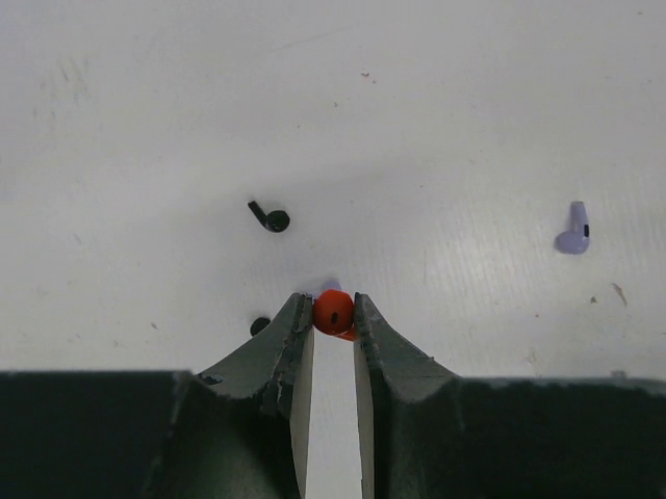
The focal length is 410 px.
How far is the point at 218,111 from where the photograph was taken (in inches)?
11.45

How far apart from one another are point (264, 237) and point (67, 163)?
168mm

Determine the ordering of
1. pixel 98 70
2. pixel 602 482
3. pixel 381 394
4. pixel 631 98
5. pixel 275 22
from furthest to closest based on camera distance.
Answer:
pixel 98 70 → pixel 275 22 → pixel 631 98 → pixel 381 394 → pixel 602 482

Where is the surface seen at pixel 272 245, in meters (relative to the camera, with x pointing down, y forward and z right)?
(-0.005, 0.288, -0.043)

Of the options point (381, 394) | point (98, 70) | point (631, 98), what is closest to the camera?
point (381, 394)

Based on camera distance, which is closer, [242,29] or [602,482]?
[602,482]

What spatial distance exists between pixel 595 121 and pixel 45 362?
0.43 m

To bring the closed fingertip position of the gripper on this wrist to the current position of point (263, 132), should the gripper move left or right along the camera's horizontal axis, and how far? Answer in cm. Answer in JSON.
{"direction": "left", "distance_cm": 4.9}

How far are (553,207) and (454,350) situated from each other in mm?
113

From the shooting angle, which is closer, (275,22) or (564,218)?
(564,218)

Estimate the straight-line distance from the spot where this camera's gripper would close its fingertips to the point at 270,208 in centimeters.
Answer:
15.3

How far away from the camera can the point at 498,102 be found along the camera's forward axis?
0.860 feet

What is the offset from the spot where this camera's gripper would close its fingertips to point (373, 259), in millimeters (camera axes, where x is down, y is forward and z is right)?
(-14, 128, 27)

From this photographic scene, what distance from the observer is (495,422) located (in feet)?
0.10

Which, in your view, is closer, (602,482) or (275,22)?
(602,482)

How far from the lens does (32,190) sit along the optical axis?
1.035ft

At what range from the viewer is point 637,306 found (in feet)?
0.83

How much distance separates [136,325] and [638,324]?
344mm

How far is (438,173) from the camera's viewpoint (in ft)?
0.88

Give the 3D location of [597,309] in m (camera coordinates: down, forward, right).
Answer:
(0.036, 0.257, 0.168)

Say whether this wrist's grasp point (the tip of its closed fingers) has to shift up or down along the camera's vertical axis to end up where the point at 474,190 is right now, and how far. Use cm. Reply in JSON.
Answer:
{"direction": "up", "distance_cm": 5.9}

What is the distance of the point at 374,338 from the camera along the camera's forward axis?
0.324 feet

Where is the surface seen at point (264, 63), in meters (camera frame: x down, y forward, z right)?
(-0.133, 0.285, -0.048)

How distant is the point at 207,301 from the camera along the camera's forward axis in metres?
0.30

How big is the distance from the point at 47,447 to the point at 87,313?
1.081ft

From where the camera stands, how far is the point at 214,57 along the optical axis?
0.29 m

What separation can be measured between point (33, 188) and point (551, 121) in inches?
14.92
